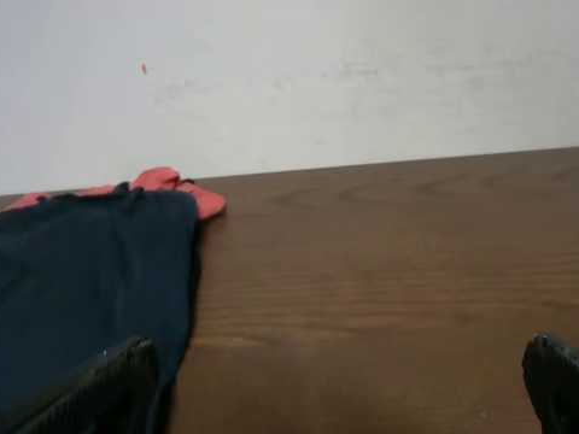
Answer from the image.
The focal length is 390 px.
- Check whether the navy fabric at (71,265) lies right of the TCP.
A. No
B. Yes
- A. No
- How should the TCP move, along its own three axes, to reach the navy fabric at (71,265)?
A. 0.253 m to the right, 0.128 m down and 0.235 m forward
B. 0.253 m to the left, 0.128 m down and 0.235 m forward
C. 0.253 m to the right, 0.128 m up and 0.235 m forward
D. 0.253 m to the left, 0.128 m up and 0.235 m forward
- B. 0.253 m to the left, 0.128 m down and 0.235 m forward
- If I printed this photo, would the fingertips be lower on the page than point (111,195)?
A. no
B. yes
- B. yes
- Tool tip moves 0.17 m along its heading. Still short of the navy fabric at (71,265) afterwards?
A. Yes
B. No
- A. Yes
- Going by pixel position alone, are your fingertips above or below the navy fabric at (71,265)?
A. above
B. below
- B. below
